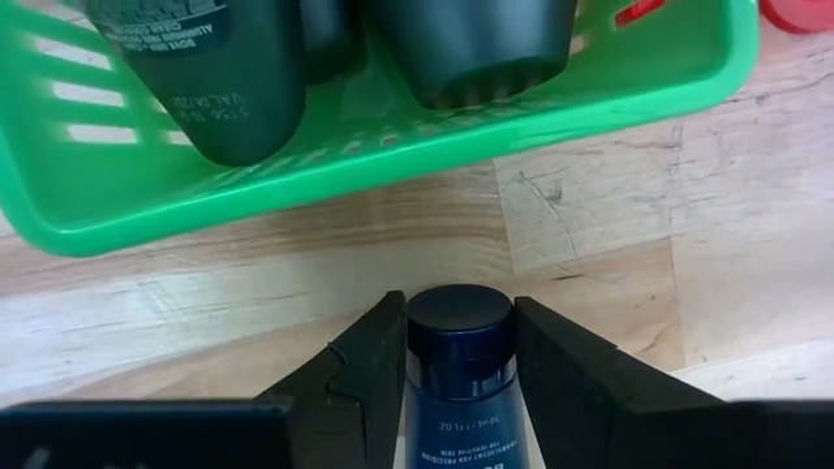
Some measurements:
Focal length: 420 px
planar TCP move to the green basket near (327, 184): 23 mm left; 42 mm up.
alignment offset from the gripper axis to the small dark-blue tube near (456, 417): 1 mm left; 21 mm down.
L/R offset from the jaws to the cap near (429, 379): 8 mm left.
